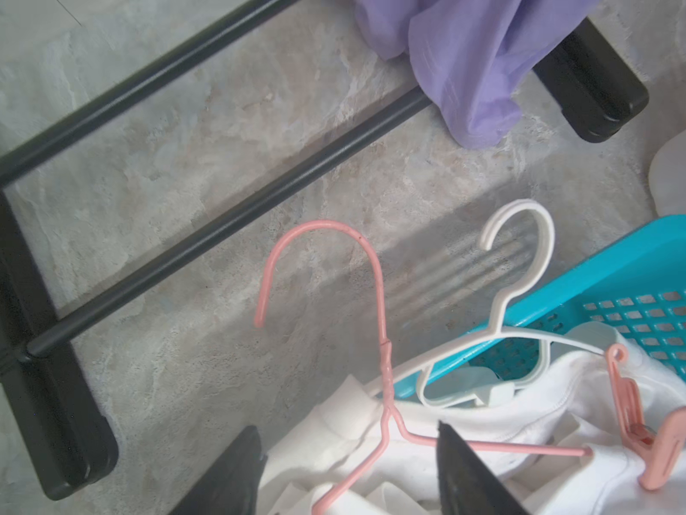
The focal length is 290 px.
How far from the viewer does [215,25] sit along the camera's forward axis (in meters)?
0.28

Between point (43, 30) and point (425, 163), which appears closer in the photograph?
point (425, 163)

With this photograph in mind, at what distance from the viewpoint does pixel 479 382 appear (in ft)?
0.50

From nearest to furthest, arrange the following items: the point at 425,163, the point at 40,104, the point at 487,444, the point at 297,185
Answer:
the point at 487,444 < the point at 297,185 < the point at 425,163 < the point at 40,104

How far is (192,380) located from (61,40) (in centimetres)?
35.5

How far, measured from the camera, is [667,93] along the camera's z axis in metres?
0.27

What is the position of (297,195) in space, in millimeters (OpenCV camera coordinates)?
(-44, -55, 278)

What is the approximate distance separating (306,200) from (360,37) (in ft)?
0.55

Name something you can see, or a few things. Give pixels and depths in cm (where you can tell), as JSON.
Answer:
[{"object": "white t-shirt", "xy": [525, 419], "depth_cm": 16.4}, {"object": "pink hanger", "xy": [380, 312]}, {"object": "teal basket", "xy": [681, 249], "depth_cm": 16.4}]

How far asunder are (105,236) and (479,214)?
35.6 cm

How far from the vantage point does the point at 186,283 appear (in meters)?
0.27

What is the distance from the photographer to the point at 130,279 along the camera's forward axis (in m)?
0.25

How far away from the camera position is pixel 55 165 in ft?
0.97

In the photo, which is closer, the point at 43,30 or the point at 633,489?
the point at 633,489

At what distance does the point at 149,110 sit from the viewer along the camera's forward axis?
0.977 ft

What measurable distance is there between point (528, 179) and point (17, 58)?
0.53 m

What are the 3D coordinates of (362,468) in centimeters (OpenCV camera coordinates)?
(0.9, 9.1, 12.9)

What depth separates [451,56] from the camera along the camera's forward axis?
0.722 feet
